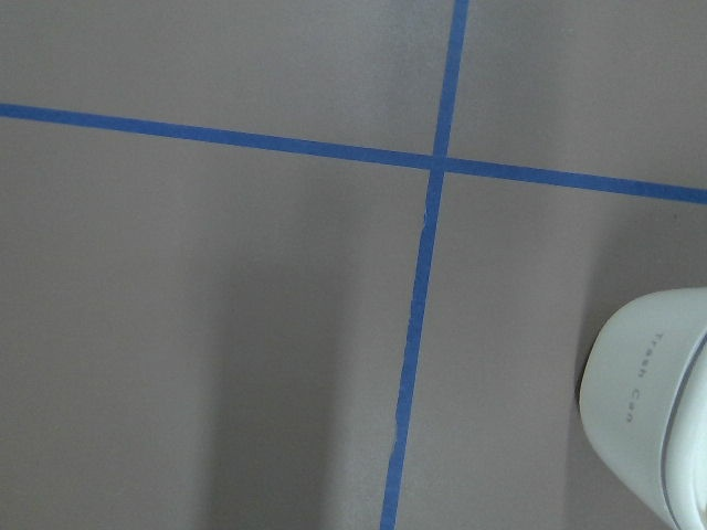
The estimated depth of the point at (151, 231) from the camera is 37.2 cm.
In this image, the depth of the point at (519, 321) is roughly 35.3 cm.
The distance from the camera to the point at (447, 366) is 35.6 cm.
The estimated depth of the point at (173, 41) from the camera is 37.5 cm.
